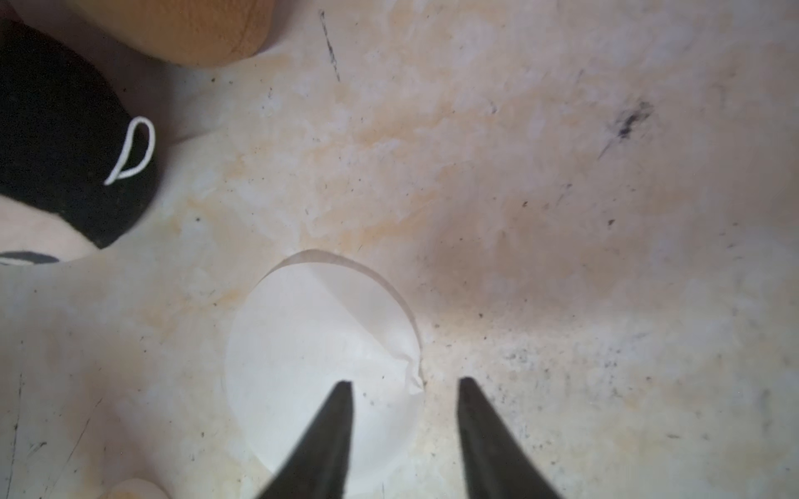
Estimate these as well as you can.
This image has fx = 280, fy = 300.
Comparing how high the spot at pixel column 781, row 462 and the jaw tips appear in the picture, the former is lower.
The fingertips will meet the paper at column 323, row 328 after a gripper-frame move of 1.9 inches to the left, 1.0 inches down and 2.5 inches forward.
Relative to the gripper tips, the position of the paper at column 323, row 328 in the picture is higher.
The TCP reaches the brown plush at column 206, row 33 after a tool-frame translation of 3.7 inches to the left, 4.4 inches up and 3.7 inches forward.
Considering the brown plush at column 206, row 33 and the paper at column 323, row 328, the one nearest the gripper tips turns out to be the paper.
